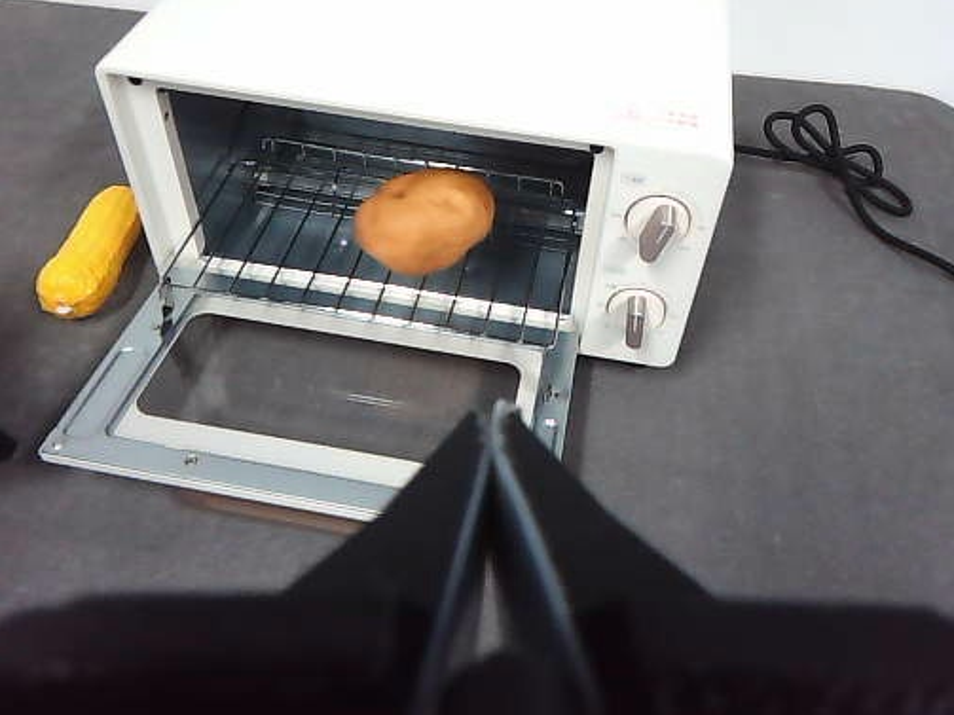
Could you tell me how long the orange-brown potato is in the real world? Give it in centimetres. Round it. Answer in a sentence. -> I'd say 9cm.
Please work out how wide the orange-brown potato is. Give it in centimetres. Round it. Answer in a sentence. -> I'd say 6cm.
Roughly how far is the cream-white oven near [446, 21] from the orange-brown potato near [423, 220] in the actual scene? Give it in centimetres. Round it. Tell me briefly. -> Just about 13cm.
